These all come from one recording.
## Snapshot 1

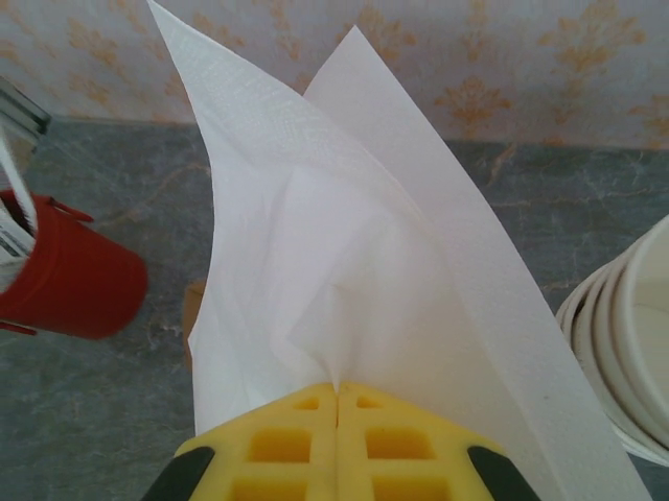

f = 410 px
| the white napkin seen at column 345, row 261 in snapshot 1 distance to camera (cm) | 9 |
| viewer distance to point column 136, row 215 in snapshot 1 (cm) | 43 |
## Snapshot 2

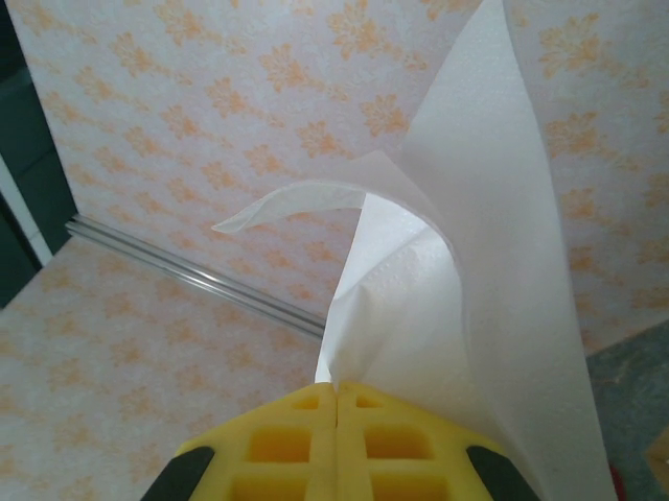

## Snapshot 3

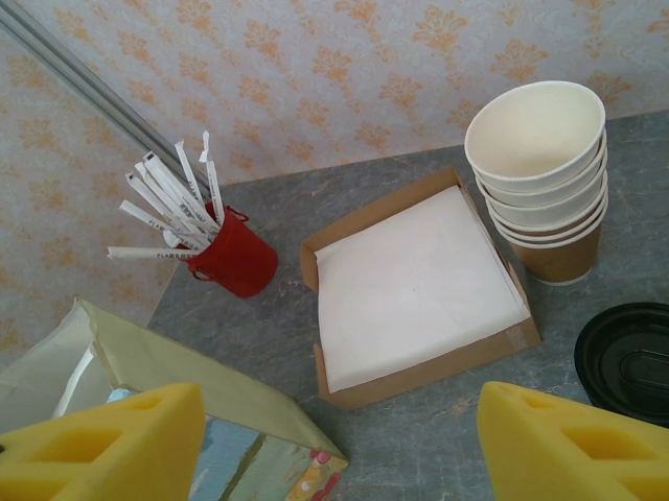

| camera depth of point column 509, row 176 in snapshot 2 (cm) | 10 |
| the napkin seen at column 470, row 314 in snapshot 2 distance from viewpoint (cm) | 10 |
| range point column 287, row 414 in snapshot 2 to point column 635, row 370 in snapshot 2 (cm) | 66 |
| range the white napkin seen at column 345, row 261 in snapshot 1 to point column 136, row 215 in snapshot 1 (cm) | 40 |
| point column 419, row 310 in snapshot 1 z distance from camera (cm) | 8 |
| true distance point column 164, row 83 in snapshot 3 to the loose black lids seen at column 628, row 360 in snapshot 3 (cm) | 70 |
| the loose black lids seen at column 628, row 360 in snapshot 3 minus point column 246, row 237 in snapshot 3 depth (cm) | -27 |
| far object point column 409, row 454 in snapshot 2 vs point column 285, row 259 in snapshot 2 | point column 285, row 259 in snapshot 2 |
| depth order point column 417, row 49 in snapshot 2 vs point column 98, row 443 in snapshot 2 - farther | point column 98, row 443 in snapshot 2 |
